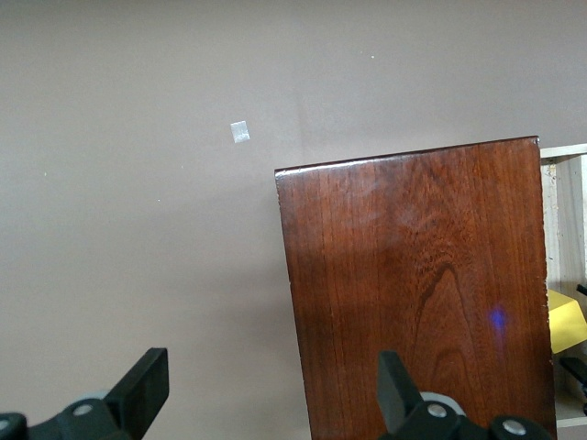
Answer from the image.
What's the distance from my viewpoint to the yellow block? Approx. 15.5 inches
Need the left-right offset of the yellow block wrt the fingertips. Right by 12.2 inches
